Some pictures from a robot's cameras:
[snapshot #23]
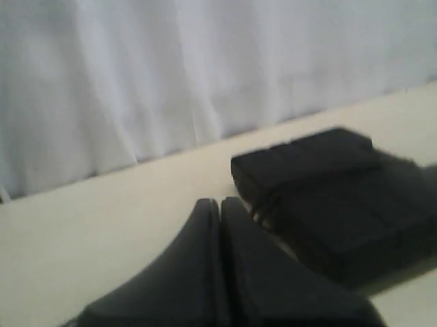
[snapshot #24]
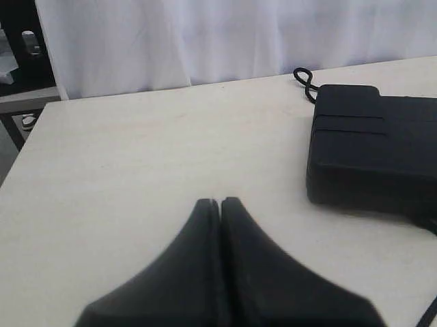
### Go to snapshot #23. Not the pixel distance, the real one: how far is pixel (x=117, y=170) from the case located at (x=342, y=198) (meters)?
approx. 0.444m

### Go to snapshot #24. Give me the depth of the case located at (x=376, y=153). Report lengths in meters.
approx. 0.347m

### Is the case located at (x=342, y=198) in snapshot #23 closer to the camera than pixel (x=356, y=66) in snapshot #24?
yes

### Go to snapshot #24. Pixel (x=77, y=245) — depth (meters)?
approx. 0.344m

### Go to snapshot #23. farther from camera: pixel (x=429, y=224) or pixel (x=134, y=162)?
pixel (x=134, y=162)

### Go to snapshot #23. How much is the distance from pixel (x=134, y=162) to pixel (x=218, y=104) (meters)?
approx. 0.210m

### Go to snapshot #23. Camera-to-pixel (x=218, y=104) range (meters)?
approx. 0.701m

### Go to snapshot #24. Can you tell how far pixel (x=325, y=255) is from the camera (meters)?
approx. 0.320m

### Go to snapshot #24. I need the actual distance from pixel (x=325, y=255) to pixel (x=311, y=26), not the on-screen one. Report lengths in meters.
approx. 0.476m

